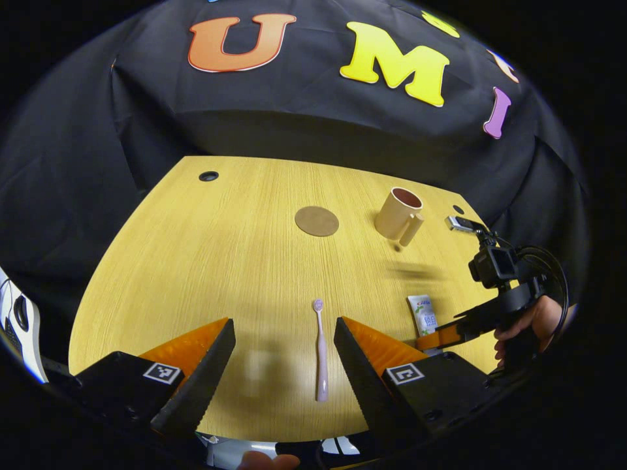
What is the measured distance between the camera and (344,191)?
43.3cm

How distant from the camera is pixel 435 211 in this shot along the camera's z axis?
46.0 cm

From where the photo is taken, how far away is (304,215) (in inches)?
13.78

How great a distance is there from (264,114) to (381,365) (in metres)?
0.546

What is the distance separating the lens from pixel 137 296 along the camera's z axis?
18.1 cm

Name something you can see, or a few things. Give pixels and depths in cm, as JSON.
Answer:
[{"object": "pink toothbrush", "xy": [320, 349], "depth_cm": 19.4}, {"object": "round brown coaster", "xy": [317, 220], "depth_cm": 34.6}, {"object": "beige cup", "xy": [398, 215], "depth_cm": 31.6}, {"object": "tube", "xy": [422, 314], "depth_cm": 22.9}, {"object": "desktop", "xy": [239, 248], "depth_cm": 27.6}]

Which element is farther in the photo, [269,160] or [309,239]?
[269,160]

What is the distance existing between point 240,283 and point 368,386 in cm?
20.4

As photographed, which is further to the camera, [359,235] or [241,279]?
[359,235]

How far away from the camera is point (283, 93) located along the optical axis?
377mm

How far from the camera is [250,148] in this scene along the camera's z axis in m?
0.482

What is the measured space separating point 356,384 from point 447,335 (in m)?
0.142

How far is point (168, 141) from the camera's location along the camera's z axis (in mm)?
416

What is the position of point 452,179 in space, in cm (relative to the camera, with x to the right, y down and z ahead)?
(51.6, -22.9, 60.5)

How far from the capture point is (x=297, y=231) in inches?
12.65

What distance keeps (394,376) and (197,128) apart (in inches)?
24.13

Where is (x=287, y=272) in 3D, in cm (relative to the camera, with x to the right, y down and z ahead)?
(-3.3, 5.6, 26.4)

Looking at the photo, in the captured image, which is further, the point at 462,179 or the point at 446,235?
the point at 462,179
